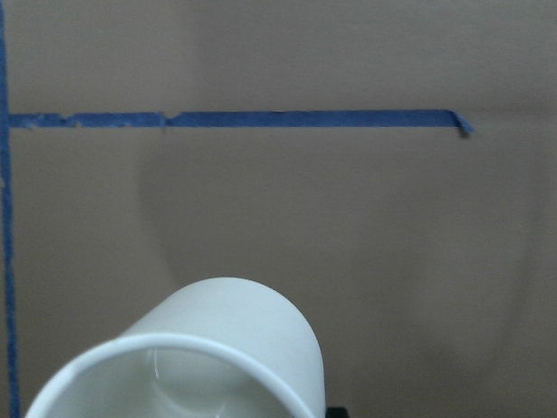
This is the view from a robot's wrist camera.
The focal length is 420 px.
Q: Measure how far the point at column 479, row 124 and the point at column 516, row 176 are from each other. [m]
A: 0.037 m
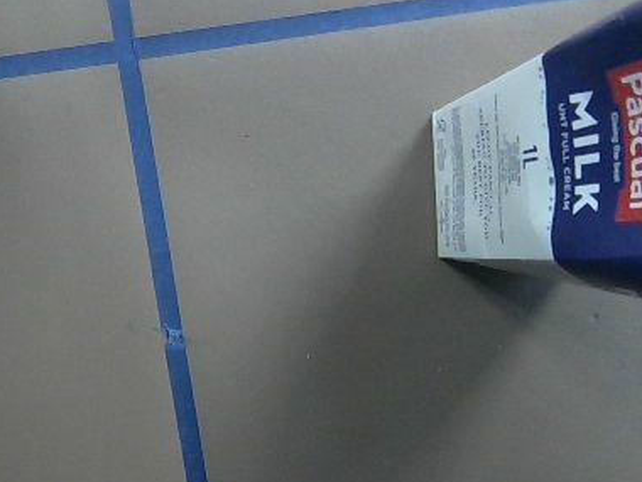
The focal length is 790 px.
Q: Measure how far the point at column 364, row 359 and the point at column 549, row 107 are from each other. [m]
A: 0.154 m
